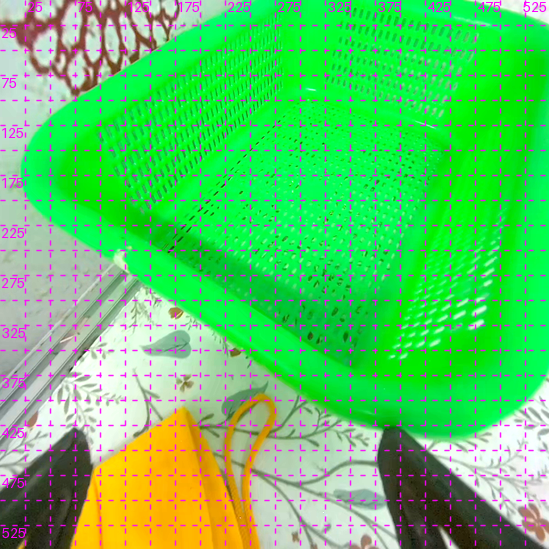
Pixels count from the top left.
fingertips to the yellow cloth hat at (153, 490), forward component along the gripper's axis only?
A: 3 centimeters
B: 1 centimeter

A: 3 centimeters

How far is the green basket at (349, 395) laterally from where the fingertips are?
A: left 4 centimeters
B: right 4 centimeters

B: right 4 centimeters

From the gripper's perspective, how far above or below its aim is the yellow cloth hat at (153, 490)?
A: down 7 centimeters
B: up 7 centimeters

A: down 7 centimeters

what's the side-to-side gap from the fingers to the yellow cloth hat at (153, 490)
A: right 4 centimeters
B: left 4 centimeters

B: left 4 centimeters

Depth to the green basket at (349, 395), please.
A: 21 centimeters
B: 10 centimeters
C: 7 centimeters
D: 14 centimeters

B: 10 centimeters

